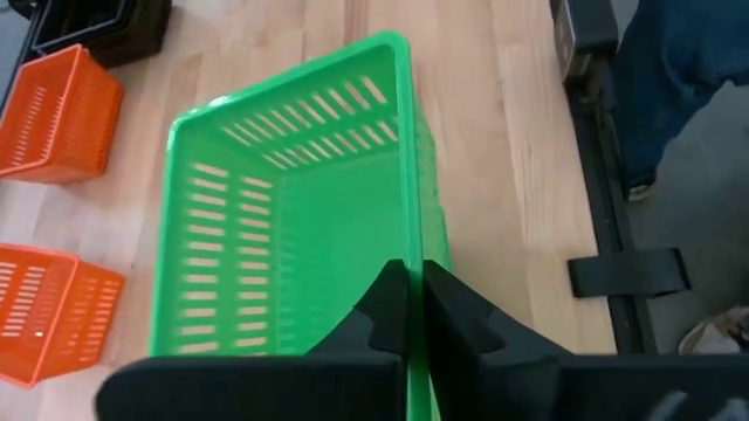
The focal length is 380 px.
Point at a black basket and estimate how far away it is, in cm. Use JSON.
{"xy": [118, 27], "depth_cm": 43.5}
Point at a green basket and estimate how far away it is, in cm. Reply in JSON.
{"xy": [302, 202], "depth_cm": 18.8}
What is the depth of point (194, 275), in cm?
16.3
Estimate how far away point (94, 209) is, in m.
0.425
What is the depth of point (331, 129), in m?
0.163
